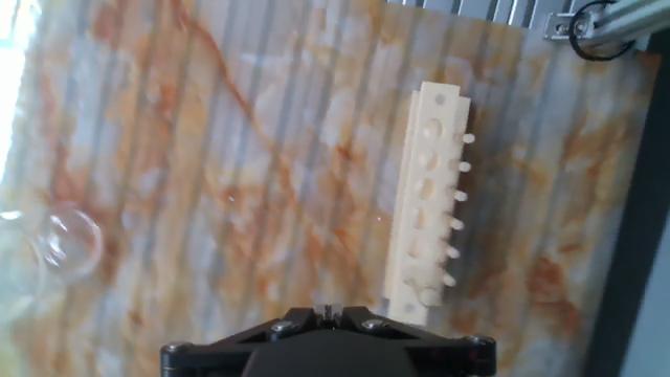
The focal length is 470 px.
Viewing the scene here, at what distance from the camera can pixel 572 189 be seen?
54.5 centimetres

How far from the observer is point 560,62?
533mm

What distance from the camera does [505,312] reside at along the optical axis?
55.6 cm

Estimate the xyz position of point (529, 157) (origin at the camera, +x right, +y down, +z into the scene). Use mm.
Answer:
(218, -30, 543)

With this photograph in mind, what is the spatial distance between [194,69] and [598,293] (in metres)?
0.532

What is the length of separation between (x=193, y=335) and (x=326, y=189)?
0.764 feet

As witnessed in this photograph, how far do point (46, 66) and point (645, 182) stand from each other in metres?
0.693

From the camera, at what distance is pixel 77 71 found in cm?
53.3

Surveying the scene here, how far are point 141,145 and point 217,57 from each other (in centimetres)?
13.2

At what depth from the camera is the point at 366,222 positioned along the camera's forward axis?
0.549 meters

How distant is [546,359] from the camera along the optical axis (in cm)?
56.1

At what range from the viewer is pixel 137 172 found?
54.3 centimetres

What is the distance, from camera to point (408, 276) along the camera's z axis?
0.466 meters

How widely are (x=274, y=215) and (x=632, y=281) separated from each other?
1.396ft

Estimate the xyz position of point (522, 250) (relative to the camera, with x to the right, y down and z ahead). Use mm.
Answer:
(214, 77, 551)

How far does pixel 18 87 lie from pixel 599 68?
25.77 inches

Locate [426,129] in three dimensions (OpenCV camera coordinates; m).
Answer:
(0.085, -0.053, 0.457)

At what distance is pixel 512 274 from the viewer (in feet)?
1.815
